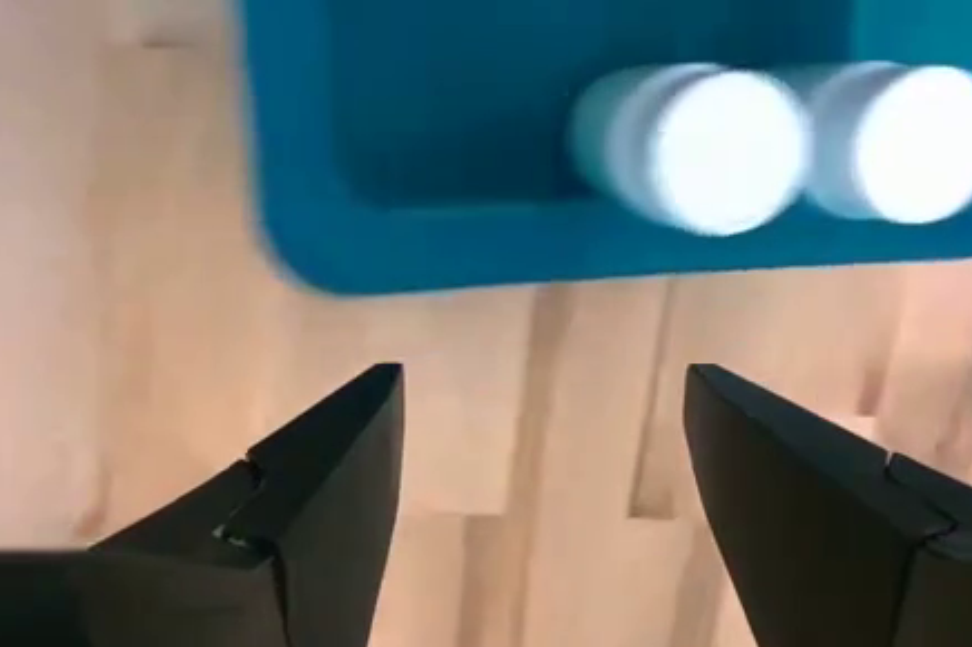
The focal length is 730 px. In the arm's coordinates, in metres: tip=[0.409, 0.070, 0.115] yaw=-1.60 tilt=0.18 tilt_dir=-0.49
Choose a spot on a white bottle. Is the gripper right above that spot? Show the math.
White bottle: pixel (906, 119)
Spot straight below the gripper: (496, 264)
Error right in the picture ≈ 0.085 m
Error up in the picture ≈ 0.043 m
Picture right, in the arm's axes = (cos(yaw), sin(yaw)) = (cos(-1.60), sin(-1.60)) = (-0.029, -1.000)
Picture up, in the arm's axes = (-sin(yaw), cos(yaw)) = (1.000, -0.029)
Move = error right * picture right + error up * picture up = 0.085 * (-0.029, -1.000) + 0.043 * (1.000, -0.029) = (0.041, -0.086) m
New position = tip + move = (0.409, 0.070) + (0.041, -0.086) = (0.450, -0.016) m
Length of the move = sqrt(0.041^2 + (-0.086)^2) = 0.095 m
Lined up (within 0.02 m)? 0.095 >= 0.02, so no
